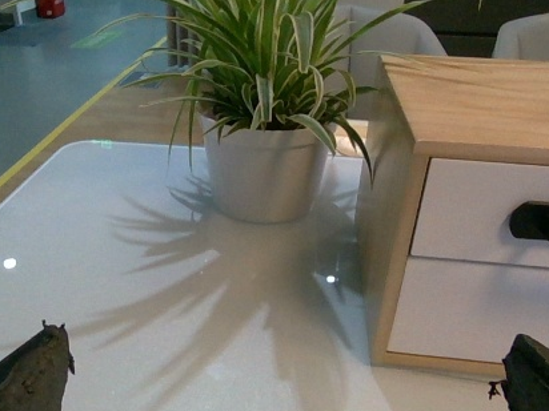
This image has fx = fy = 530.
distance from camera to the spot at pixel (x=173, y=361) (centimetres): 46.2
lens-to-spot at pixel (x=157, y=323) distance (centimetres): 50.6
the spot at pixel (x=36, y=228) distance to camera (centimetres): 64.8
range to the spot at pixel (x=167, y=298) (centimetres): 54.1
